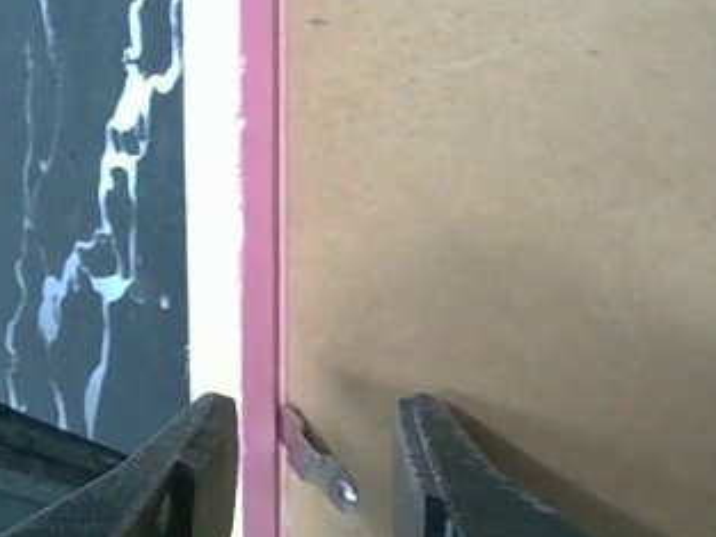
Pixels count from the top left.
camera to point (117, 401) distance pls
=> It's about 24 cm away.
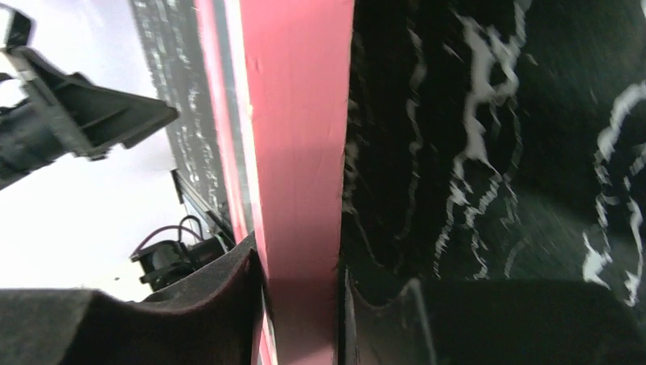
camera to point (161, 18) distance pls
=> It's about 51 cm away.
